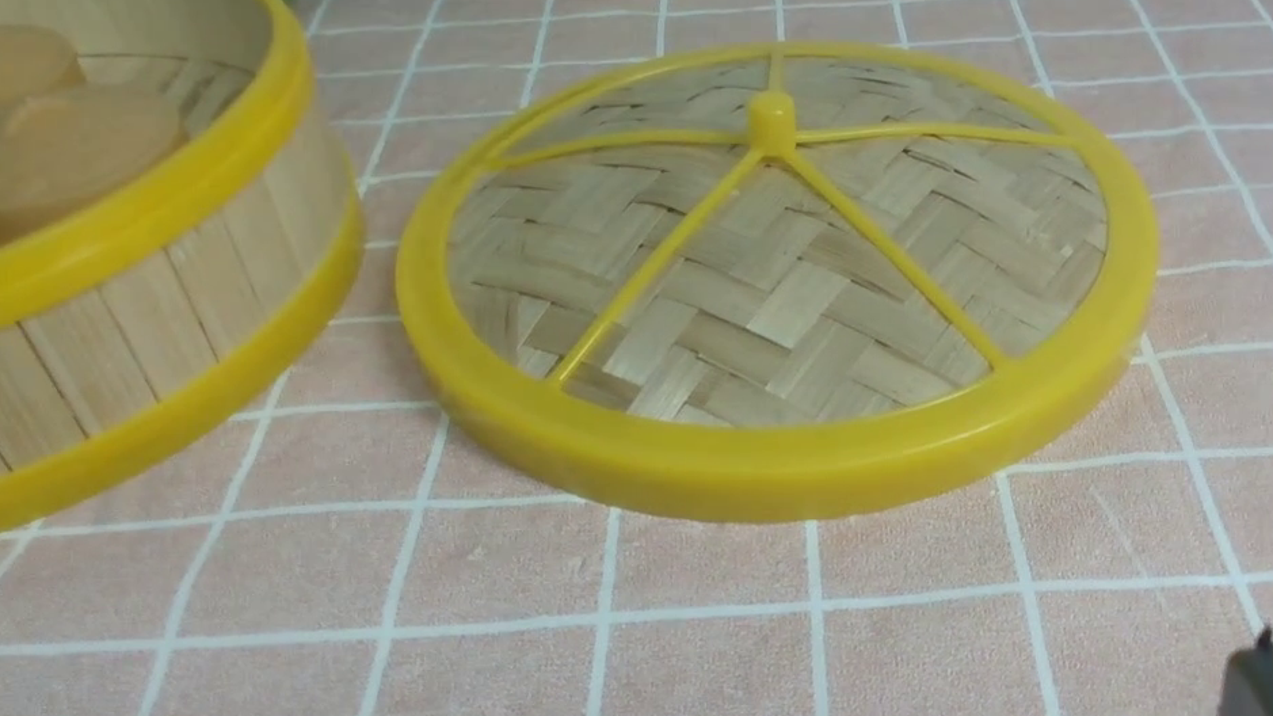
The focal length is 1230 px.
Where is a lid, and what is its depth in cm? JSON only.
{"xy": [778, 267], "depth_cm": 33.3}
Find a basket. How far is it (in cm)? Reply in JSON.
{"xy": [122, 324], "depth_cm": 30.8}
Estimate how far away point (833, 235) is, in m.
0.340
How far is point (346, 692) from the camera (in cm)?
27.6
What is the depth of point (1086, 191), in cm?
37.3
